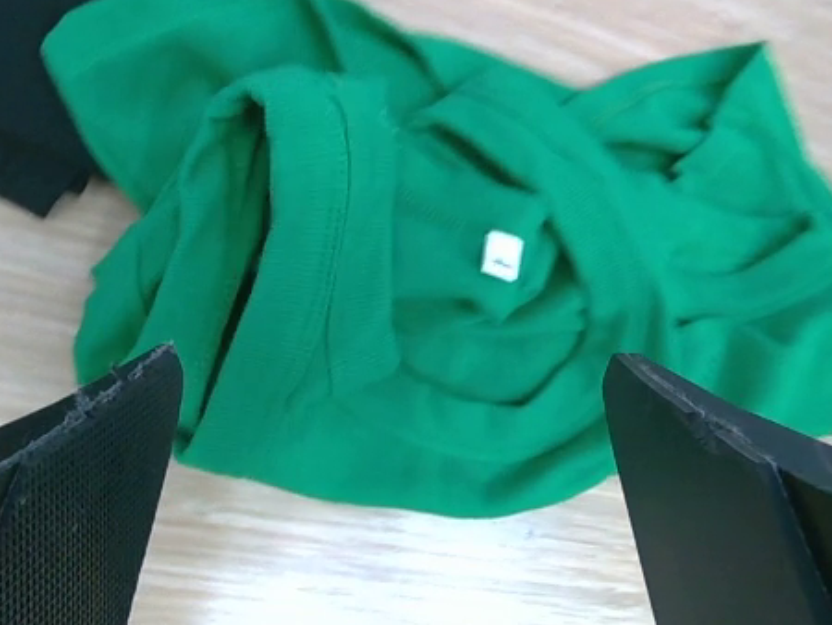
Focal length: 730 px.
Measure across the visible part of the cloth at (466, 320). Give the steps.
Actual span ~ 17.3 cm
Endpoints: (432, 510), (512, 68)
Span in pixels = sqrt((512 - 432)**2 + (510 - 68)**2) = 449 px
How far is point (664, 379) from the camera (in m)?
0.130
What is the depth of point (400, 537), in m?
0.266
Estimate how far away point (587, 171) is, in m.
0.270
